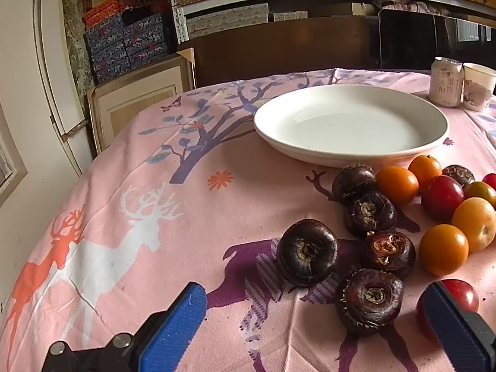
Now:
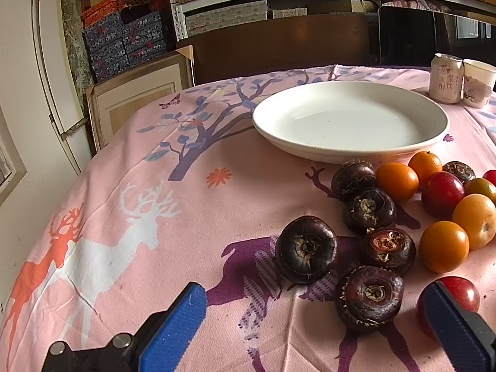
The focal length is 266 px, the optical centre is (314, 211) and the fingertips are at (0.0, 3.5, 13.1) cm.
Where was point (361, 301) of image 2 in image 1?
[361, 304]
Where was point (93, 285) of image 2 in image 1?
[95, 287]
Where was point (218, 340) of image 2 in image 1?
[220, 341]
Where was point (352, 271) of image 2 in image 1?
[352, 274]
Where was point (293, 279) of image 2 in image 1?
[294, 281]
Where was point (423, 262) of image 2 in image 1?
[423, 264]
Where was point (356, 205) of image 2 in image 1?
[357, 208]
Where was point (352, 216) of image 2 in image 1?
[353, 220]
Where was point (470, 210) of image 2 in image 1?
[469, 213]
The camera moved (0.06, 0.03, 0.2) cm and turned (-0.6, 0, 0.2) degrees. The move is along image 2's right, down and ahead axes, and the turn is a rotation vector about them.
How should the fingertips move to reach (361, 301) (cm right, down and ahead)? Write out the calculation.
Same point in image 1: (361, 304)
Lens distortion: small
With the camera's turn undone = (361, 304) rotated by (0.6, 0, -0.2) degrees = (361, 301)
Shift in x = 361 - 361 = 0 px, too small to triangulate
Depth by eye: about 14.7 cm
Right of the camera: about 2.7 cm
Down from the camera: about 5.2 cm
Offset = (right, down, depth) - fingertips = (2.7, 5.2, 14.7) - (0.0, 3.5, 13.1) = (2.7, 1.7, 1.6) cm
Would the fingertips close on that exact spot? no
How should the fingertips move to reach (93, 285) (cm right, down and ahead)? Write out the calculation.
Same point in image 1: (95, 287)
Lens distortion: too large to triangulate
Depth by eye: about 17.2 cm
Right of the camera: about -20.0 cm
Down from the camera: about 6.7 cm
Offset = (right, down, depth) - fingertips = (-20.0, 6.7, 17.2) - (0.0, 3.5, 13.1) = (-20.0, 3.2, 4.1) cm
Would the fingertips close on that exact spot? no
